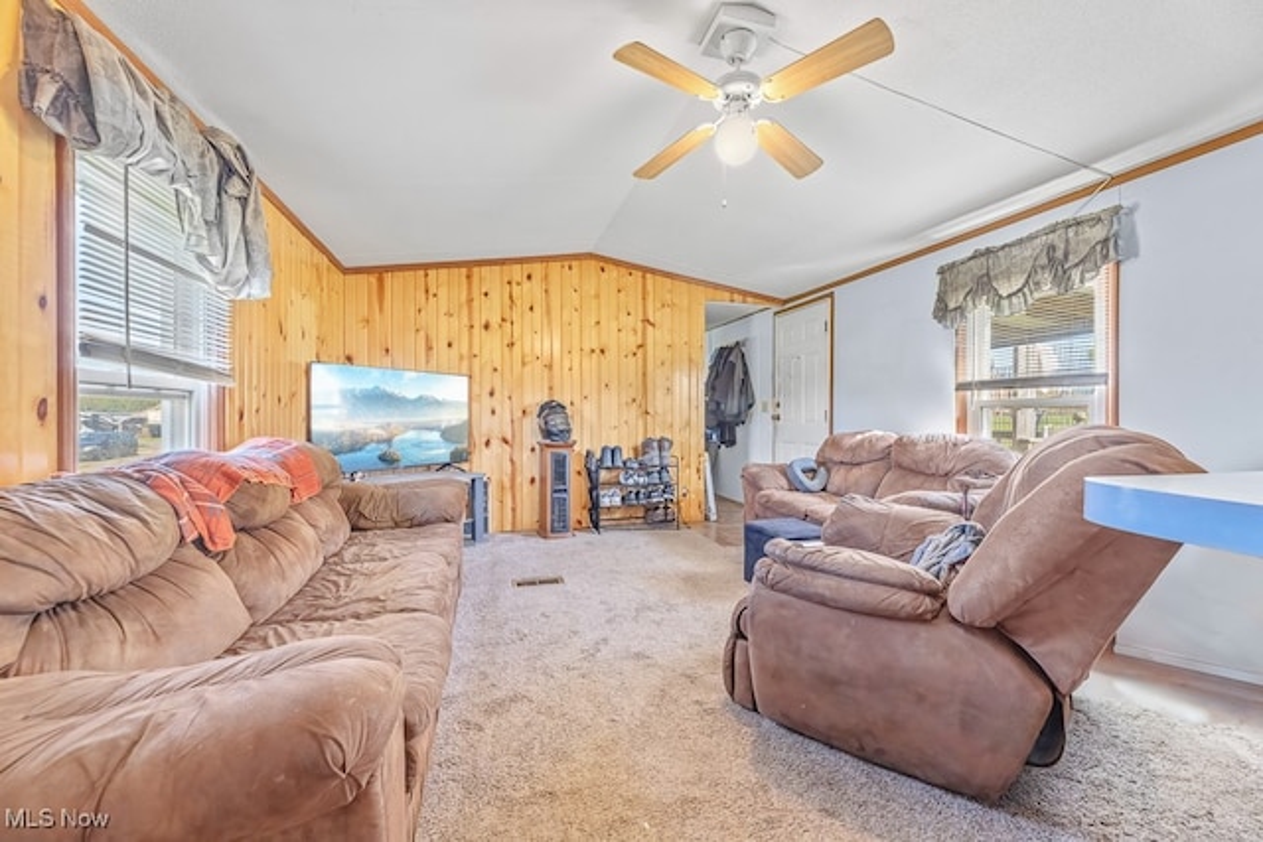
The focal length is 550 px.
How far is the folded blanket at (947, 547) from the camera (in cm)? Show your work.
Endpoints: (924, 572), (974, 521)
Physical size ≈ 21.9 cm
Size in pixels = √((974 − 924)² + (572 − 521)²) = 71 px
Distance = focal length × physical size ÷ size in pixels = 550 × 21.9 ÷ 71 = 169.6 cm
